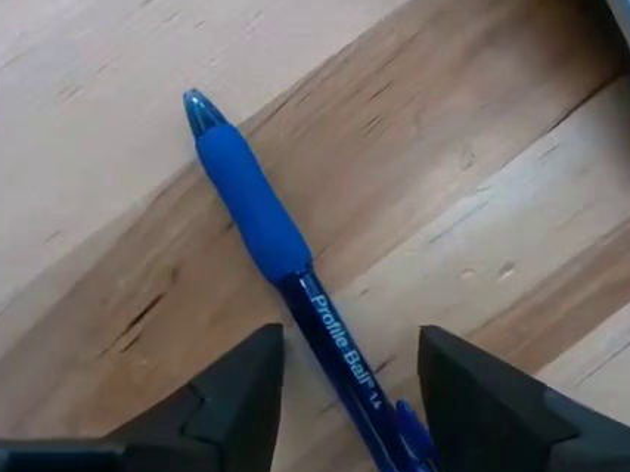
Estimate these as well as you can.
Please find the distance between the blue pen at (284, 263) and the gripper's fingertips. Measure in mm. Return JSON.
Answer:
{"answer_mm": 28}
